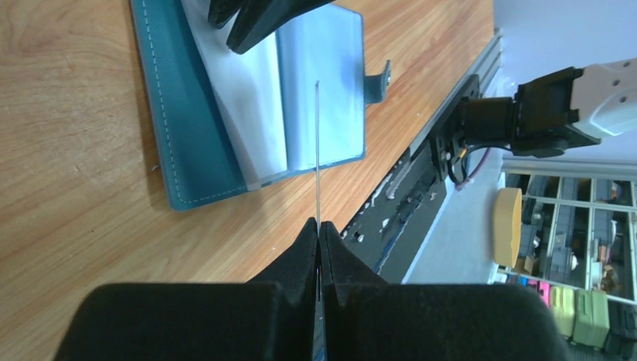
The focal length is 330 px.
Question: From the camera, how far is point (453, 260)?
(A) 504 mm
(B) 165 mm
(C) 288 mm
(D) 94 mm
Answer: (A)

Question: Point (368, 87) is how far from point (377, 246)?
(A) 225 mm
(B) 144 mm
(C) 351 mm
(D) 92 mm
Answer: (B)

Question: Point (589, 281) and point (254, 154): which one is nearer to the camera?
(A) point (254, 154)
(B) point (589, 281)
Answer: (A)

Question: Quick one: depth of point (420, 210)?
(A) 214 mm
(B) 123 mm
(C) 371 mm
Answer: (C)

